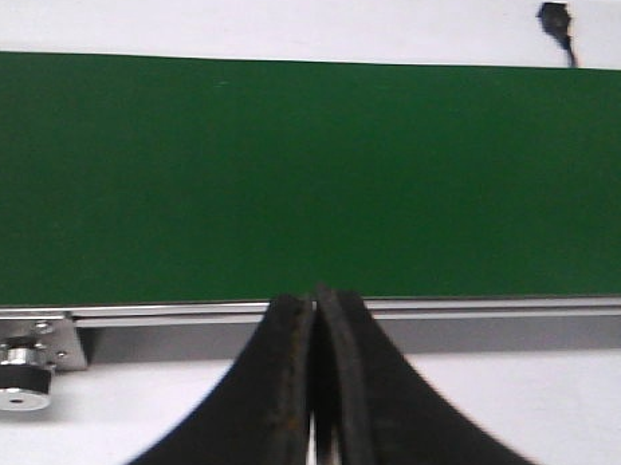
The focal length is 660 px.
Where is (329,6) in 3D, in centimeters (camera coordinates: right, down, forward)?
(1.5, -17.7, 50.5)

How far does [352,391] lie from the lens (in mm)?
85

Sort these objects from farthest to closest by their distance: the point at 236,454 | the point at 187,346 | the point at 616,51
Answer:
the point at 616,51 > the point at 187,346 > the point at 236,454

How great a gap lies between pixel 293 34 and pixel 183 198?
8.51 inches

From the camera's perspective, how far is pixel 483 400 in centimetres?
36.2

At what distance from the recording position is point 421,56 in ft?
1.604

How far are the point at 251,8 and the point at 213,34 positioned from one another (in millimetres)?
41

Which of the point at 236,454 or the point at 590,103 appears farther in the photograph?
the point at 590,103

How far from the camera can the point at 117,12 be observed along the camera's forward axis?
467mm

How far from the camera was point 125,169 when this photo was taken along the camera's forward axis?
0.322 meters

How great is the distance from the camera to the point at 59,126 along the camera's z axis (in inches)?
12.94

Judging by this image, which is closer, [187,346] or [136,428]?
[136,428]

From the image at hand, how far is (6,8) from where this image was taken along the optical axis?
45.4cm

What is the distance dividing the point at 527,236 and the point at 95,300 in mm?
209

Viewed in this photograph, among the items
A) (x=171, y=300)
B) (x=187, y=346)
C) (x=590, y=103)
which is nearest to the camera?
(x=171, y=300)

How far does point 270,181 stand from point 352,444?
26.0cm

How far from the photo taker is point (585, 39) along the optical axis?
20.60 inches

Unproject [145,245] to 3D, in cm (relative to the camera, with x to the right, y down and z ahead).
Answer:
(-7.6, 0.6, 30.3)

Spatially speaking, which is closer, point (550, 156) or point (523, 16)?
point (550, 156)

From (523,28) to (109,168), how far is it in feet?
1.181

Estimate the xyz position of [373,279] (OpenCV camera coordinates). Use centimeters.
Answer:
(3.0, 2.2, 31.0)

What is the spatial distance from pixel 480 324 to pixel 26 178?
0.256 meters

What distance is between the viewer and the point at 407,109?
365mm
